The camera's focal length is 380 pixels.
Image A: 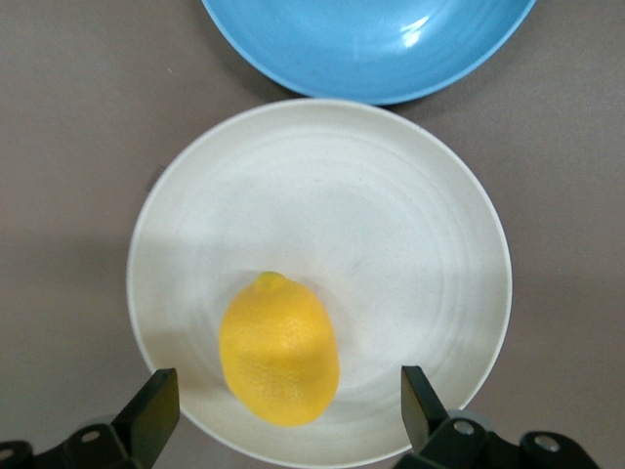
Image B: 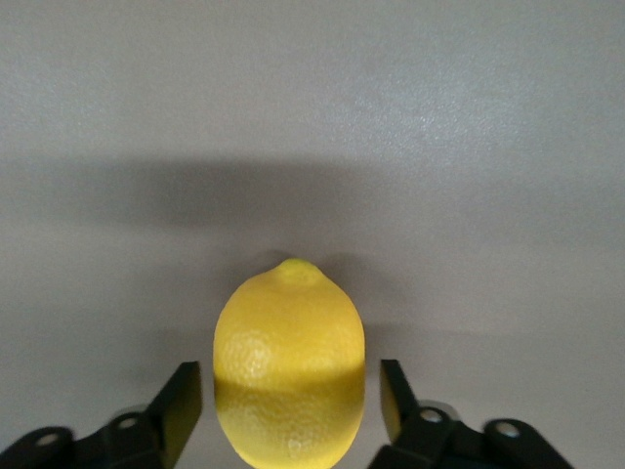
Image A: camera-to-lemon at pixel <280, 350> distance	0.183 m
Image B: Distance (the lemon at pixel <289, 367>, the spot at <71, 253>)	0.121 m
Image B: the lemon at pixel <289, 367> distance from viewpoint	0.126 m
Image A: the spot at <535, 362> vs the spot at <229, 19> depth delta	0.053 m
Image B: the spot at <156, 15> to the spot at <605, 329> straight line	0.242 m
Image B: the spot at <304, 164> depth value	0.163 m
